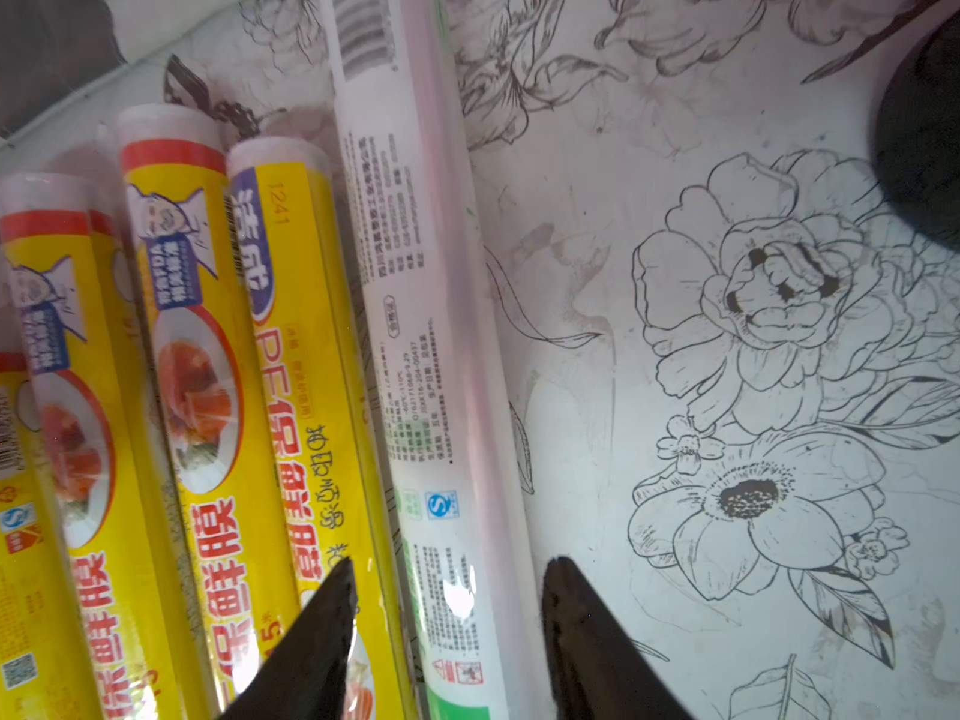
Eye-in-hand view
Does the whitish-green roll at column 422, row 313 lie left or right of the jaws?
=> Hmm, left.
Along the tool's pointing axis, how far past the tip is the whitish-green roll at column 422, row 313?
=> 6.7 cm or so.
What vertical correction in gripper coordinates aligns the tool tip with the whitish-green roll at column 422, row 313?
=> It's 3.7 cm up.
